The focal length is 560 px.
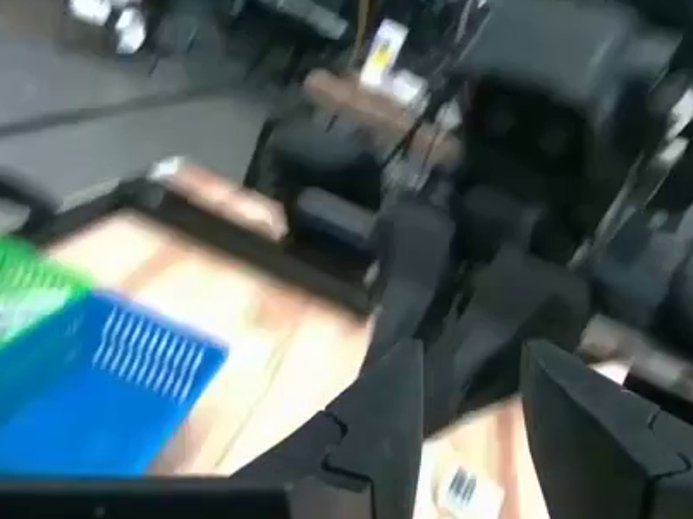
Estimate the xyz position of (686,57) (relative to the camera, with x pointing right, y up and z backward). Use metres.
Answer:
(0.109, 0.065, -0.166)

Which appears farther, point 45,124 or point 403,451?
point 45,124

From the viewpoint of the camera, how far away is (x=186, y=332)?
430mm

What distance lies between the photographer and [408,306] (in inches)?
6.48

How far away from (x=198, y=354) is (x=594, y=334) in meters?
0.329

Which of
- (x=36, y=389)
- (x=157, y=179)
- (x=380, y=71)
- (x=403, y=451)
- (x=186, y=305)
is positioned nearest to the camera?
(x=403, y=451)

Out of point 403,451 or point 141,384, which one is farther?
point 141,384

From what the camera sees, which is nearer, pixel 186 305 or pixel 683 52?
pixel 683 52

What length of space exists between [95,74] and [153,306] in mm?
3588

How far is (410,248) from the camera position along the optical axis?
17.3cm

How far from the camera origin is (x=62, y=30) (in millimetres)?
3941

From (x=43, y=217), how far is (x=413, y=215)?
0.481 m

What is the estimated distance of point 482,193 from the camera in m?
0.178

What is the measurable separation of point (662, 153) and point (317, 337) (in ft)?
1.481

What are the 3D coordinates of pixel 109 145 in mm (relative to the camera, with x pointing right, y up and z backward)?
(-1115, 544, -2843)

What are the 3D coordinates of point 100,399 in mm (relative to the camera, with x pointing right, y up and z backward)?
(-173, -100, -421)

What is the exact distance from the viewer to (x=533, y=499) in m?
0.478

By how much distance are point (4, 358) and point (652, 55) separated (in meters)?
0.375

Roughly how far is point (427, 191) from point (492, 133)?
1.12 inches

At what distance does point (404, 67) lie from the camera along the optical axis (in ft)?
7.089

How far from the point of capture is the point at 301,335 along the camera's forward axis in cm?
57.6

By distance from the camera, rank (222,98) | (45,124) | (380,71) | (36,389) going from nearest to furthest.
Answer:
(36,389), (380,71), (45,124), (222,98)

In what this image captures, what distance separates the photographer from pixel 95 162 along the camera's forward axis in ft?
8.680
